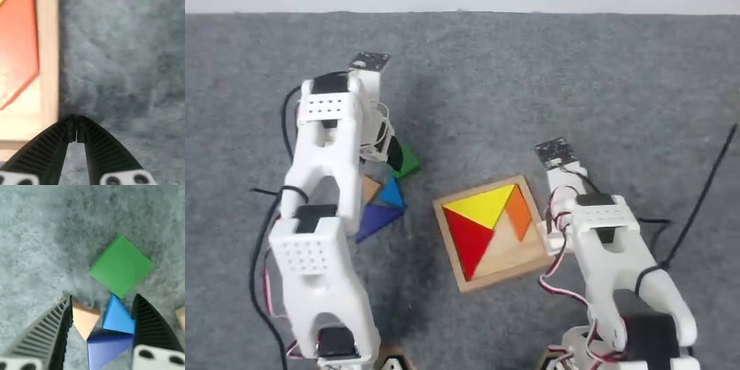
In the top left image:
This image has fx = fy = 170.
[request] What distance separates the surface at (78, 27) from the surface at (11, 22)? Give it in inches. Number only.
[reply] 1.5
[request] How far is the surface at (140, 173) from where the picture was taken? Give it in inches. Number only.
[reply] 3.1
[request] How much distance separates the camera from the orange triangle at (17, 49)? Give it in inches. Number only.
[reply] 4.0
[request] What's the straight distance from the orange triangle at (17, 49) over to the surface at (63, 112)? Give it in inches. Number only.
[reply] 2.0
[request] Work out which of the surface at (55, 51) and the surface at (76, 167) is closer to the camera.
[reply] surface at (55, 51)
